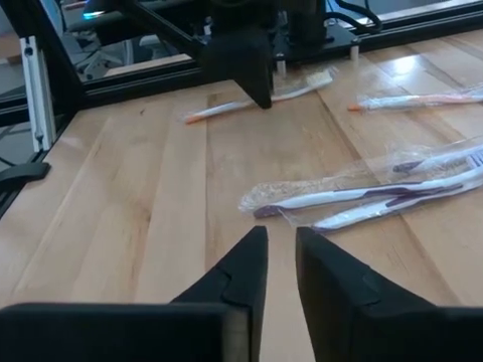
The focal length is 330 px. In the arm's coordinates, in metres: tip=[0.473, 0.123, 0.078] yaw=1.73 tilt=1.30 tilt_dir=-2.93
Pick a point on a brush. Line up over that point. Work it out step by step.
Brush: pixel (228, 106)
Going straight down, the gripper lands at: (308, 361)
Offset right in the picture ≈ -0.059 m
Offset up in the picture ≈ 0.300 m
Picture right, in the arm's axes = (cos(yaw), sin(yaw)) = (cos(1.73), sin(1.73)) = (-0.159, 0.987)
Picture up, in the arm's axes = (-sin(yaw), cos(yaw)) = (-0.987, -0.159)
Move = offset right * picture right + offset up * picture up = -0.059 * (-0.159, 0.987) + 0.300 * (-0.987, -0.159) = (-0.287, -0.106) m
Target = tip + move = (0.473, 0.123) + (-0.287, -0.106) = (0.186, 0.017) m
Length of the move = sqrt((-0.287)^2 + (-0.106)^2) = 0.306 m
Already lined up (within 0.02 m)? 0.306 >= 0.02, so no
